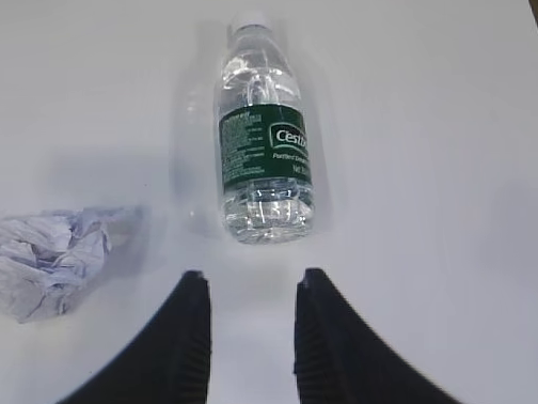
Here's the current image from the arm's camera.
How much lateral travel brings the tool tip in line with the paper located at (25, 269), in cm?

12.8 cm to the left.

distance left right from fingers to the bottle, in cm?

1.1 cm to the right.

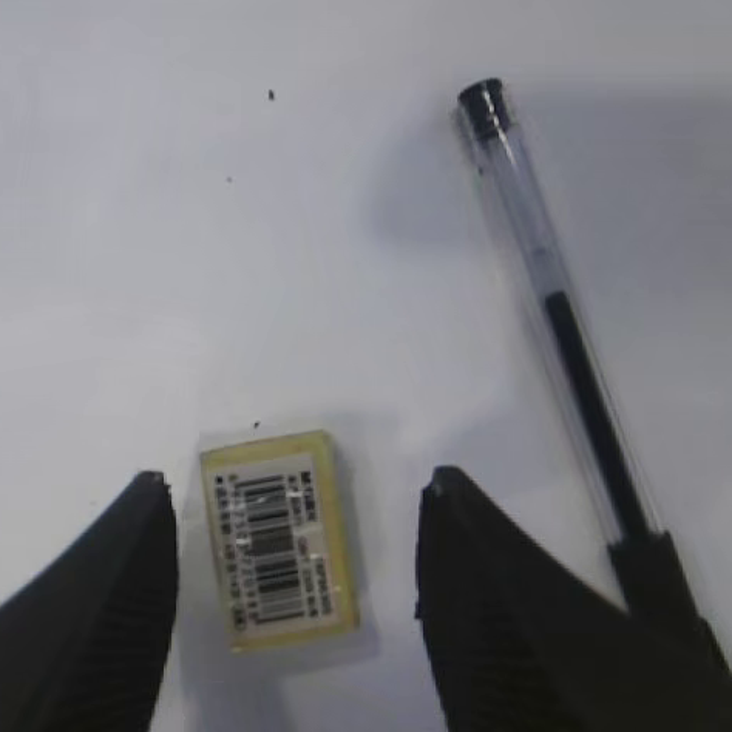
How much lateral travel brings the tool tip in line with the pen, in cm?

5.8 cm to the right.

